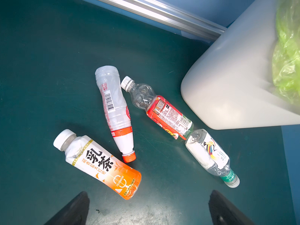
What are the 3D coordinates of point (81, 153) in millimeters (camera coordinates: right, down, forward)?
(-131, 75, 236)

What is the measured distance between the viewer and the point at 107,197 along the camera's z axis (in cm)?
27.8

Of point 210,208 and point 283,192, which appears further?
point 283,192

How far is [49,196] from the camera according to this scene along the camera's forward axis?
0.243 m

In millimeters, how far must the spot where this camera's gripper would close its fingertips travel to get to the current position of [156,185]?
263

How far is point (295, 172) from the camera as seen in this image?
0.509 metres

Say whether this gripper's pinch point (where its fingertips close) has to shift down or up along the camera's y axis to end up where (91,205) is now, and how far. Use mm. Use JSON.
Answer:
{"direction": "down", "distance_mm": 135}

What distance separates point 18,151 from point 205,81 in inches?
16.36

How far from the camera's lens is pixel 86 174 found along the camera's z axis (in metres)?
0.273

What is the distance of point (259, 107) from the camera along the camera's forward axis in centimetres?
24.2

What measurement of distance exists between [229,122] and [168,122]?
162mm

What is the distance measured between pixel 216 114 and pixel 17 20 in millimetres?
513

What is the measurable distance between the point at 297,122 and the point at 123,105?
33.0 cm

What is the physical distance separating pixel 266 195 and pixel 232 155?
0.208m

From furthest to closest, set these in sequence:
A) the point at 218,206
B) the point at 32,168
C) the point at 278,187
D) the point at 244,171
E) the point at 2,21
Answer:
the point at 278,187 > the point at 244,171 > the point at 2,21 > the point at 32,168 > the point at 218,206

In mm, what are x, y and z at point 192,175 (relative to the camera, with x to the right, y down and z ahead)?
(127, 174, 364)

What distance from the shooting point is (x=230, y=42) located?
0.240m

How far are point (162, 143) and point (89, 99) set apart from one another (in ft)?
0.721

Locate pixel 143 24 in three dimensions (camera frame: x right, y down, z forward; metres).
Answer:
(-0.022, -0.254, 0.407)

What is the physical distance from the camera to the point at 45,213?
0.235m

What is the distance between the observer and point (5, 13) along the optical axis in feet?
0.939

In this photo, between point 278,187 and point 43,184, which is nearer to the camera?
point 43,184

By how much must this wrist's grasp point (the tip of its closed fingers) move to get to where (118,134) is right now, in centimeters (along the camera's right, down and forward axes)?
(-6.7, -1.2, 18.3)

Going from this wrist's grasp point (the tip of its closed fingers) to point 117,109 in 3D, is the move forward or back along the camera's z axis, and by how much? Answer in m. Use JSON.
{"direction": "forward", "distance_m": 0.182}

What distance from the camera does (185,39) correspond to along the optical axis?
460 millimetres

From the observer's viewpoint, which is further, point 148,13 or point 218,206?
point 148,13

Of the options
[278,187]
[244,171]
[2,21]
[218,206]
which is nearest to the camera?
[218,206]
